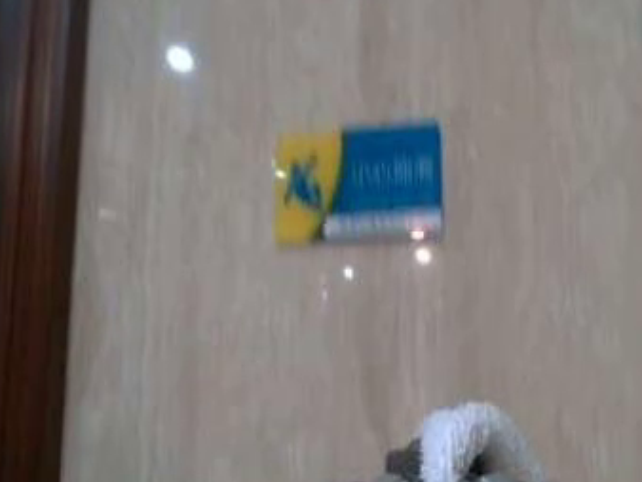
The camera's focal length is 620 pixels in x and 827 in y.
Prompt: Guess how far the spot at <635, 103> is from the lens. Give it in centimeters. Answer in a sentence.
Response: Along the camera's viewing axis, the spot at <635, 103> is 40.6 centimeters out.

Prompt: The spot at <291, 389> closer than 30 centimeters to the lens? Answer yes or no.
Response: no

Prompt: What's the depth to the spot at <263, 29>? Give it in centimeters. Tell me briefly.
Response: The depth of the spot at <263, 29> is 49.3 centimeters.

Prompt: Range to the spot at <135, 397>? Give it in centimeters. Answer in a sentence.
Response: The range from the camera to the spot at <135, 397> is 46.7 centimeters.

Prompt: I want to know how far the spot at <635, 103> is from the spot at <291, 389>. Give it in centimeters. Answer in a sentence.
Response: The actual distance between the spot at <635, 103> and the spot at <291, 389> is close to 28.3 centimeters.

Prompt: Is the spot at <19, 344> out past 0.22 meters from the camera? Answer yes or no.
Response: yes

